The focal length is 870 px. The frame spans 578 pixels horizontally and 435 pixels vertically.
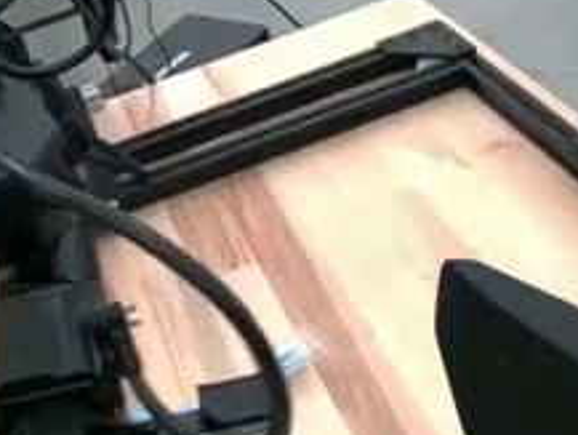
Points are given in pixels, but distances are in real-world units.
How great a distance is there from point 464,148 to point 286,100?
156 millimetres

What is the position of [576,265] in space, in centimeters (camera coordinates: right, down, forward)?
(17.6, 2.8, 58.5)

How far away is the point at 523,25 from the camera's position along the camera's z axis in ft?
7.86

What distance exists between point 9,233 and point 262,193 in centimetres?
36.7

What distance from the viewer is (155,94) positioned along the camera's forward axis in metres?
0.81

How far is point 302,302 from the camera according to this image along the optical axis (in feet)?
1.95

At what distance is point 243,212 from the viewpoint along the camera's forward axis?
67.2 cm

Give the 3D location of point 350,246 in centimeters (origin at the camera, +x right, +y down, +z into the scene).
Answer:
(4.0, 1.9, 62.8)

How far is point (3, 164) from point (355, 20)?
1.971 feet

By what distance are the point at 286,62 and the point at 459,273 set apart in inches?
28.79

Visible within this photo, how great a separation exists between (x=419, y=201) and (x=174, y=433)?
0.36 m

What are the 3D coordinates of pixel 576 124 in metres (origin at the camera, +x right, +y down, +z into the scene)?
(0.204, -0.070, 0.668)

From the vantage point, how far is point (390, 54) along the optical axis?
76.6 centimetres

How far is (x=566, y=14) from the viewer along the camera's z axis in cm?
240.6

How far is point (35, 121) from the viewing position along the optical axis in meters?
0.33

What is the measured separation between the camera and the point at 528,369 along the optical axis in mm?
91

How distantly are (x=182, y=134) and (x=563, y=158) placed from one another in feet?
0.97

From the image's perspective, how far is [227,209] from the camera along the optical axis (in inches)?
26.69
